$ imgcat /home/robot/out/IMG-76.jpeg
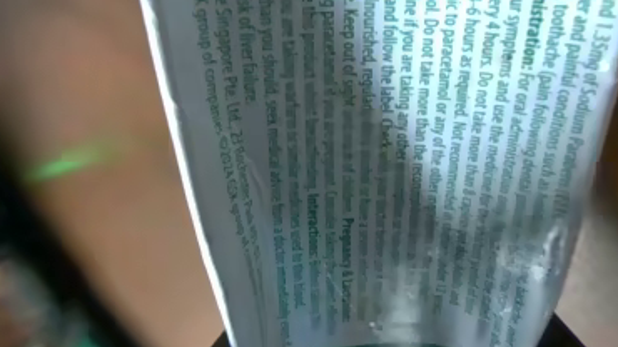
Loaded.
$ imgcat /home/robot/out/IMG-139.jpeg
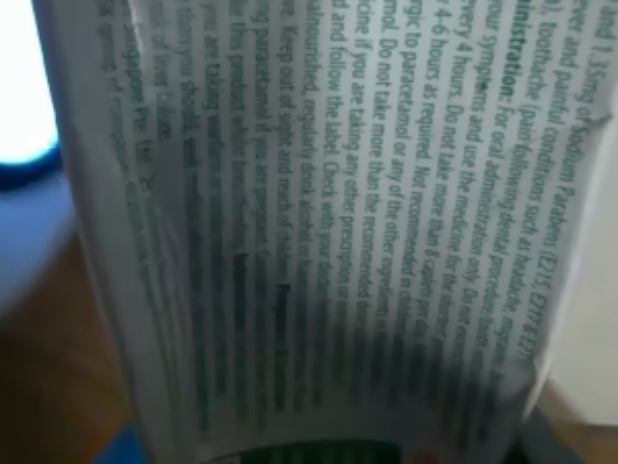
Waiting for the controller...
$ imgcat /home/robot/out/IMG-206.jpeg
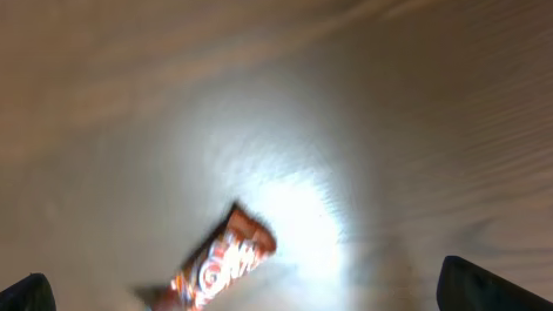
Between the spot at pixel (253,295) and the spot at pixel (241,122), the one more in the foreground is the spot at pixel (241,122).
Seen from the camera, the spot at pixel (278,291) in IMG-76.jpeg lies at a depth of 0.077 metres.
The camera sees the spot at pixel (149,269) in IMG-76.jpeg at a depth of 0.306 metres.
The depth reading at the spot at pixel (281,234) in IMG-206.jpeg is 0.330 metres.
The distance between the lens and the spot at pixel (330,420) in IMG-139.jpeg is 0.079 metres.
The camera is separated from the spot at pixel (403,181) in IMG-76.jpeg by 0.072 metres.
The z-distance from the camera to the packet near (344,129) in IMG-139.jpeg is 0.065 metres.
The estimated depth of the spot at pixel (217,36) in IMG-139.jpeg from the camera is 0.062 metres.
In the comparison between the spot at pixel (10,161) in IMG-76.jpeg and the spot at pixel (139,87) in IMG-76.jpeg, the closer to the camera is the spot at pixel (139,87) in IMG-76.jpeg.
